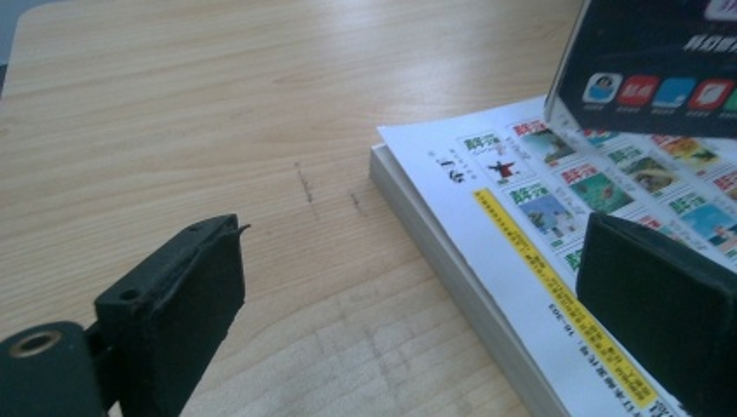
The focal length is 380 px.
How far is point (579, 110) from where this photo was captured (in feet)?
0.602

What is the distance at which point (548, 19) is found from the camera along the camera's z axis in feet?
1.074

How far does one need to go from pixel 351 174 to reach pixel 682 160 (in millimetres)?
172

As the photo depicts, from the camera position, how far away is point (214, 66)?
10.31 inches

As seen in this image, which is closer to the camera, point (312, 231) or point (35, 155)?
point (312, 231)

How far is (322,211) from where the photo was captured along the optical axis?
187mm

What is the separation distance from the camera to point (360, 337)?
14.9 centimetres

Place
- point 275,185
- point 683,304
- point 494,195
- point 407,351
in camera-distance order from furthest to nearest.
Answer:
1. point 275,185
2. point 494,195
3. point 407,351
4. point 683,304

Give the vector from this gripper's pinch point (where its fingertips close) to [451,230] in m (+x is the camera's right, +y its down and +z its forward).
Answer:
(0.023, 0.001, 0.038)

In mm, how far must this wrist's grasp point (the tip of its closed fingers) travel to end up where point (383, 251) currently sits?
62

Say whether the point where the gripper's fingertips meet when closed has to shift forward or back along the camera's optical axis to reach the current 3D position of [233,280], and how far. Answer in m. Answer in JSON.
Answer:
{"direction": "back", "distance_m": 0.030}

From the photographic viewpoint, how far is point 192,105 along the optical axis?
0.771ft

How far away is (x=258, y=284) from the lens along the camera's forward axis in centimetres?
16.2

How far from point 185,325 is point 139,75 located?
249 millimetres

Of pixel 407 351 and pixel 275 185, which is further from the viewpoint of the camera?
pixel 275 185

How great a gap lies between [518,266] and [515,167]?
0.187 ft

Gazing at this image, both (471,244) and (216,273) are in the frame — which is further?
(471,244)

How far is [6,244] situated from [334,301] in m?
0.153

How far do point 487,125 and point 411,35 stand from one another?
141 millimetres

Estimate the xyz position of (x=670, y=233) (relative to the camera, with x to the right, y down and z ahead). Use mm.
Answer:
(133, 11, 165)

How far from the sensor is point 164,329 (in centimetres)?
6.1

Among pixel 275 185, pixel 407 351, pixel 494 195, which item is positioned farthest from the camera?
pixel 275 185

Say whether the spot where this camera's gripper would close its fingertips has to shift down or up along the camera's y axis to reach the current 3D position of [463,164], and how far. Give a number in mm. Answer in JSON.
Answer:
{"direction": "up", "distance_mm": 28}

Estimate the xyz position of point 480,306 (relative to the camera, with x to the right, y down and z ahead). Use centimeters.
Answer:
(4.2, 3.7, 14.2)

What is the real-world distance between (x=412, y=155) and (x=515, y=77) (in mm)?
145

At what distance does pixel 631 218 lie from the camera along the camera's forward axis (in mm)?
168

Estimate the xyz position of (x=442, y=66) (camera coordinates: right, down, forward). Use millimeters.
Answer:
(53, -103, 273)
